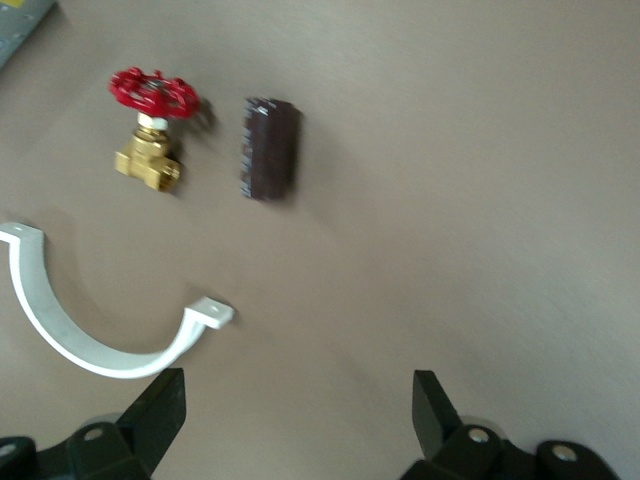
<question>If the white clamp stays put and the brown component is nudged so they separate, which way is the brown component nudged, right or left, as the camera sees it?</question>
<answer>right</answer>
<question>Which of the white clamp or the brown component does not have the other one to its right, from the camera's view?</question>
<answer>the brown component</answer>
